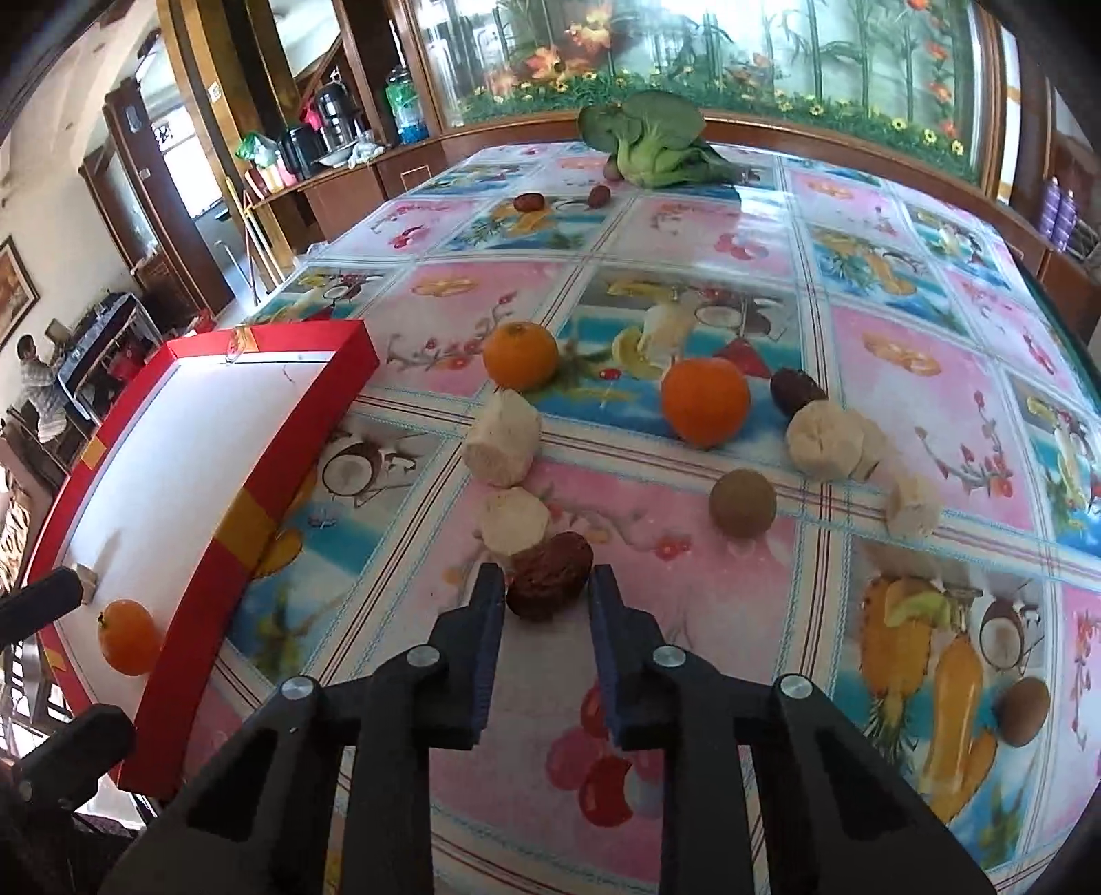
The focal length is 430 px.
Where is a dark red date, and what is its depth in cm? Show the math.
Location: (549, 575)
Edge pixels: (533, 546), (566, 609)
Span in the image = √((566 - 533)² + (609 - 546)²) = 71 px
Real span ≈ 2.1 cm
Depth = focal length · real span / span in the image = 430 · 2.1 / 71 = 12.7 cm
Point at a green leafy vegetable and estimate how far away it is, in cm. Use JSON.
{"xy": [647, 142], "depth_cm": 29.5}
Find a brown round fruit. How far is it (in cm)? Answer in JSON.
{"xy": [744, 503], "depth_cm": 11.9}
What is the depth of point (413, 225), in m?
0.36
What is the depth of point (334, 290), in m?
0.30
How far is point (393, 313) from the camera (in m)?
0.25
